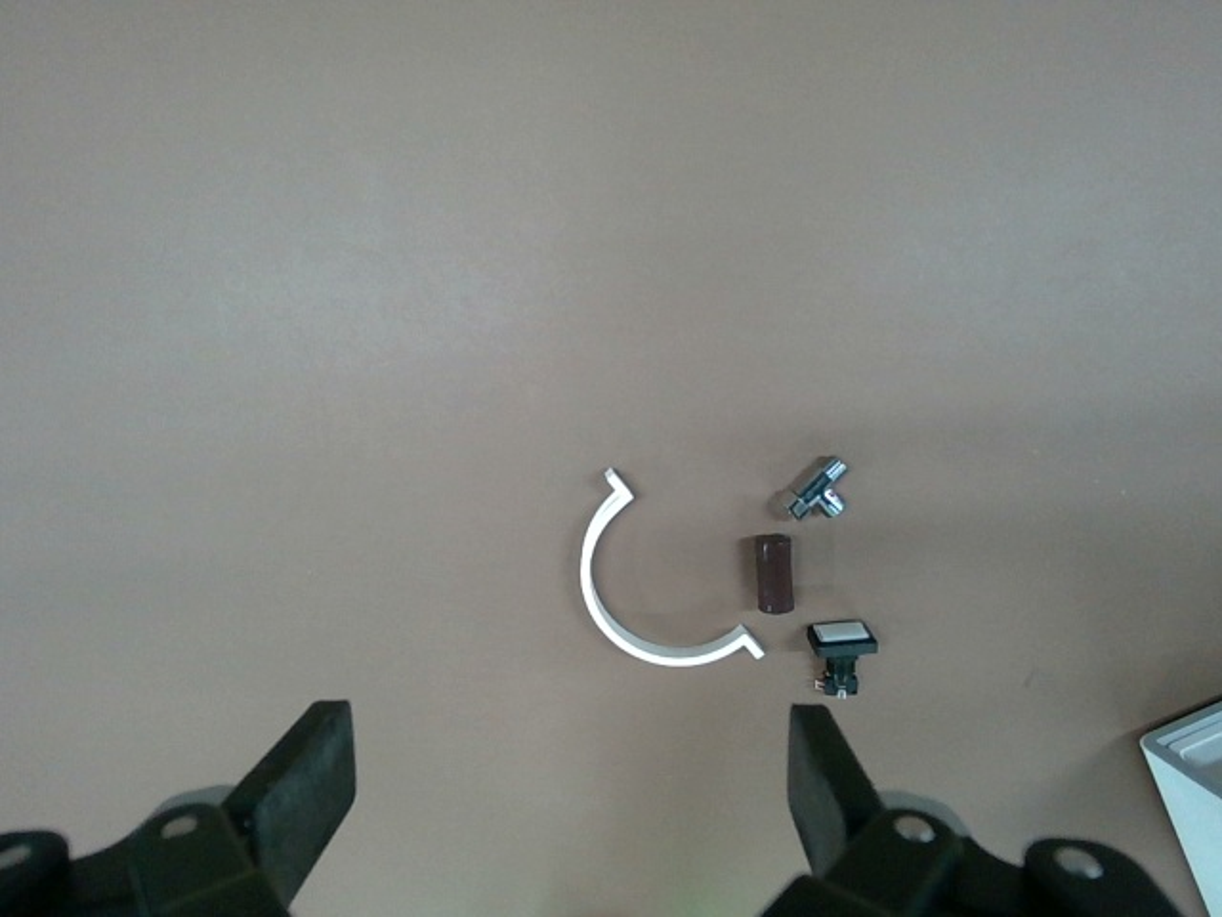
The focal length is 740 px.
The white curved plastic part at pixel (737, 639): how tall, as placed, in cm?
2.2 centimetres.

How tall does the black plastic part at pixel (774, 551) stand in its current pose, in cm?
2.5 centimetres.

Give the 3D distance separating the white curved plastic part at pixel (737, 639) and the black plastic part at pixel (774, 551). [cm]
8.1 centimetres.

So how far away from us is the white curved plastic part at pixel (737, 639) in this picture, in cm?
61.5 centimetres.

